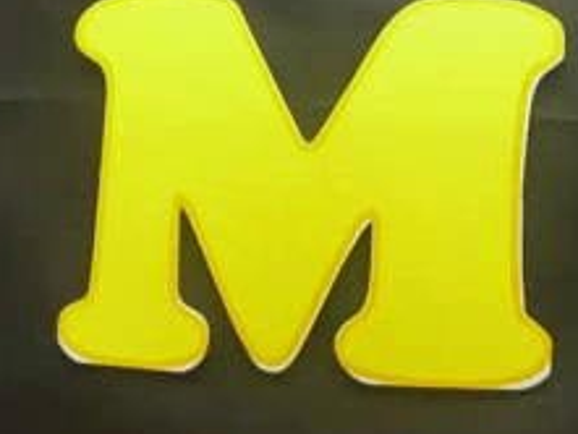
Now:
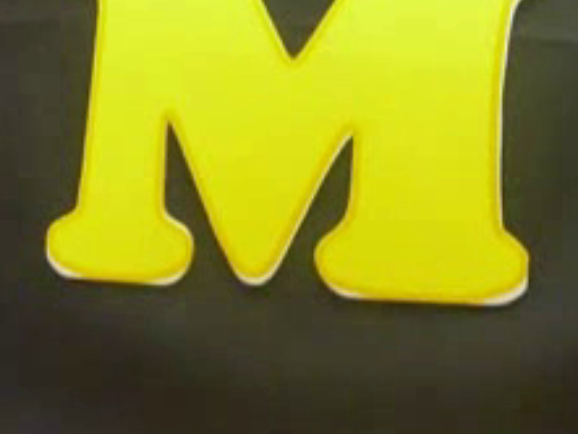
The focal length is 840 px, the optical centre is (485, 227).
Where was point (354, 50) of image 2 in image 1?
[371, 133]
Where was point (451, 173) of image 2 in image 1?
[471, 258]
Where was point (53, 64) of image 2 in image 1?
[61, 144]
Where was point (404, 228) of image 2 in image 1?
[424, 314]
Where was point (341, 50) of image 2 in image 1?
[358, 133]
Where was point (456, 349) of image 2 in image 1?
[479, 432]
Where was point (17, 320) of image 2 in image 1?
[28, 403]
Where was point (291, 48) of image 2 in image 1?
[306, 130]
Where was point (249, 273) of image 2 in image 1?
[267, 360]
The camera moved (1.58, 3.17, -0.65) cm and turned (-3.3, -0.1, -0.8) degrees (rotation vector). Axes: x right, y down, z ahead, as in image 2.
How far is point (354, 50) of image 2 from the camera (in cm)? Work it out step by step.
Same point in image 1: (371, 133)
Lens distortion: too large to triangulate
Estimated depth ~ 56.2 cm
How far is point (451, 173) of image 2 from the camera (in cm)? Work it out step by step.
Same point in image 1: (471, 258)
Lens distortion: too large to triangulate
Estimated depth ~ 56.9 cm
